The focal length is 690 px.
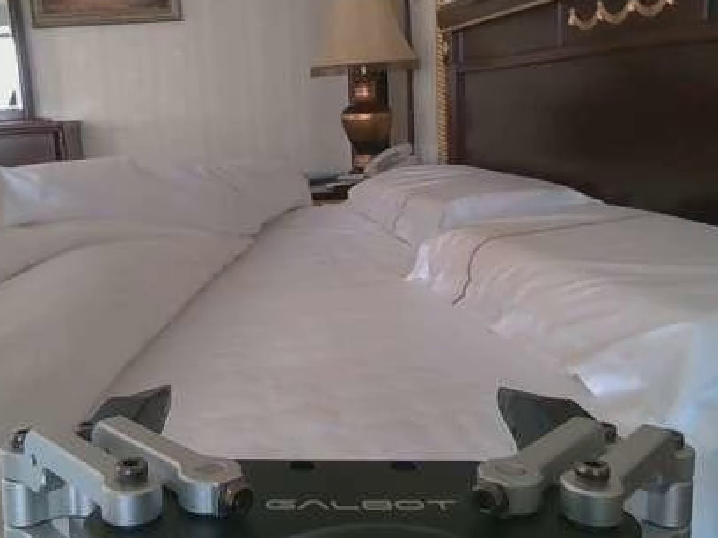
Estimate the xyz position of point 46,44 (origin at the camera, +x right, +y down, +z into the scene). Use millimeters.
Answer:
(-1672, -1204, 3521)

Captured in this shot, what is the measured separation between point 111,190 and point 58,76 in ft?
9.740

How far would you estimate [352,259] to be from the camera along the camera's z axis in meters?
1.431

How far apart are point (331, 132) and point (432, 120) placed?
145.9cm

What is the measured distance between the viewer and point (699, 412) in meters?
0.641

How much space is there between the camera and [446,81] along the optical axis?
2.270 meters

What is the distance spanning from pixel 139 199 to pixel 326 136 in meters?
2.949

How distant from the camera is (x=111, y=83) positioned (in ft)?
11.946

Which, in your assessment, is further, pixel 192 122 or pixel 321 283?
pixel 192 122

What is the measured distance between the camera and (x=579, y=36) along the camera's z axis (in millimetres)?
1520

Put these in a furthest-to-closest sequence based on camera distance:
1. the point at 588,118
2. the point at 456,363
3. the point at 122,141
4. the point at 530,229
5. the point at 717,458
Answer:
the point at 122,141 > the point at 588,118 > the point at 530,229 > the point at 456,363 > the point at 717,458

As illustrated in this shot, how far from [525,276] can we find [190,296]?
548mm

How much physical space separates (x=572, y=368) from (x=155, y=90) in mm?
3411

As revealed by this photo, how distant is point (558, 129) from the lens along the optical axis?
1.673 metres

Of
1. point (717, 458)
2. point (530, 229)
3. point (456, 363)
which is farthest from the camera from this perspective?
point (530, 229)

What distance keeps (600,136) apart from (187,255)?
3.023 feet

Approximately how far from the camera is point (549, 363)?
82.1 centimetres

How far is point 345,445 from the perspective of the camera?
2.177 feet

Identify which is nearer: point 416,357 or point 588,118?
point 416,357

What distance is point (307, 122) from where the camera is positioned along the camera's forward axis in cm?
392.0

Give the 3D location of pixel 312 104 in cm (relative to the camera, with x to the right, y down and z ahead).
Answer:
(-26.9, -94.2, 390.8)

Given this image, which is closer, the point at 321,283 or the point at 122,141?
the point at 321,283

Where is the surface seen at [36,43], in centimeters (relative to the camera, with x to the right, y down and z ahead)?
(-172.5, -121.1, 350.7)
